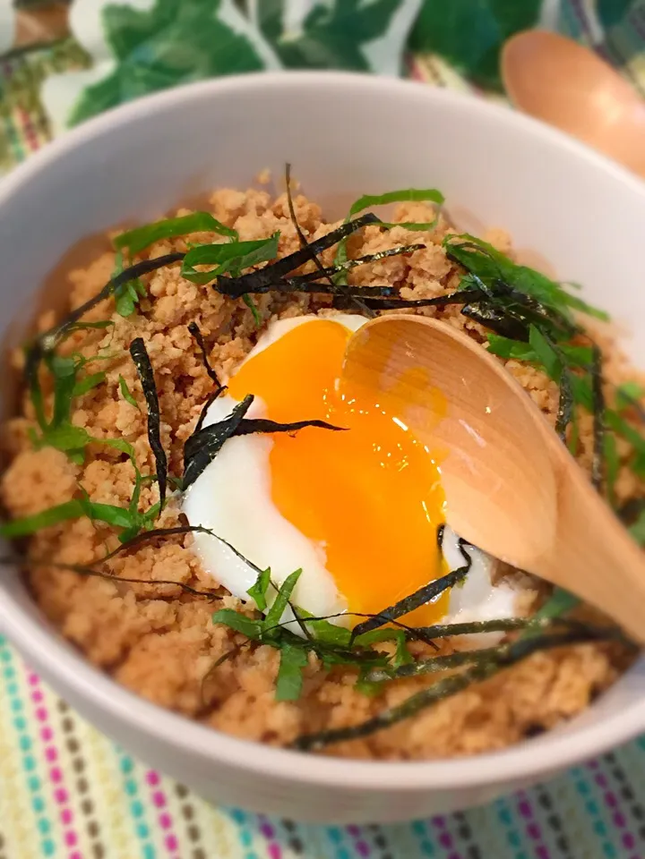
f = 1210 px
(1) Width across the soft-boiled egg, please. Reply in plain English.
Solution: In reality, the soft-boiled egg is 5.7 cm wide.
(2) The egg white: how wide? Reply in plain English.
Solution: Width-wise, the egg white comes in at 5.4 cm.
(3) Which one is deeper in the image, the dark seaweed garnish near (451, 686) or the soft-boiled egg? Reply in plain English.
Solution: Of the soft-boiled egg and the dark seaweed garnish near (451, 686), the more distant from the viewpoint is the soft-boiled egg.
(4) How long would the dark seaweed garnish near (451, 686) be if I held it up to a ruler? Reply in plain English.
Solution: Along its longest axis, the dark seaweed garnish near (451, 686) measures 5.2 cm.
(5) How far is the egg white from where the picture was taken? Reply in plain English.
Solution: The camera depth at the egg white is 21.5 cm.
